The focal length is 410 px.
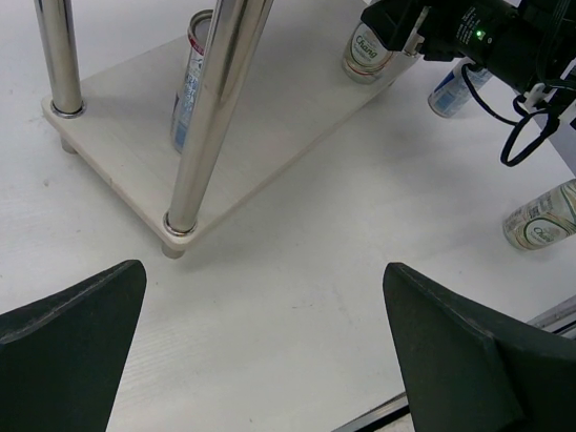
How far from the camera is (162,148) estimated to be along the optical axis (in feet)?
1.31

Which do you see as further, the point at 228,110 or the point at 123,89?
the point at 123,89

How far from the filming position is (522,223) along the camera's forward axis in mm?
574

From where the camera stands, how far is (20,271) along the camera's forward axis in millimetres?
366

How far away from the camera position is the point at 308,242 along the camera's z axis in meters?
0.48

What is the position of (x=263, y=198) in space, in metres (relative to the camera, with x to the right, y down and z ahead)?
(-0.030, -0.021, 0.492)

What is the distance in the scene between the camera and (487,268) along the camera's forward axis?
1.844 feet

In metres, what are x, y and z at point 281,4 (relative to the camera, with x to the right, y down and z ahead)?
(-0.010, -0.294, 0.573)

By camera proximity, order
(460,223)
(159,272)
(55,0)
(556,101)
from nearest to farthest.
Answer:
(55,0) < (556,101) < (159,272) < (460,223)

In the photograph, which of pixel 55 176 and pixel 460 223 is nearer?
pixel 55 176

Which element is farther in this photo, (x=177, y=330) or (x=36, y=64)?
(x=36, y=64)

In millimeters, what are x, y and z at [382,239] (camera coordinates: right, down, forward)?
(119, 30, 523)

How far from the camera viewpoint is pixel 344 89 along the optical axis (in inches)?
20.93

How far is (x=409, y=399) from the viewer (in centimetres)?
12.2

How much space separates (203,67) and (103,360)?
5.90 inches

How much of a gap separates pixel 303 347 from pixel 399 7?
0.36 metres

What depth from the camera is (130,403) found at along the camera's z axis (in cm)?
34.9

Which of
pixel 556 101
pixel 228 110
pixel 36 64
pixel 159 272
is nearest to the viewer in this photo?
pixel 228 110

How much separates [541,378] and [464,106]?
741 millimetres

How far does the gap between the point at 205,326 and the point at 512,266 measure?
1.434ft

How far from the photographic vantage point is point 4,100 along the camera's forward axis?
1.435ft

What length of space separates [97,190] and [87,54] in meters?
0.20

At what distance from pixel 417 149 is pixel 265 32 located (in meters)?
0.28
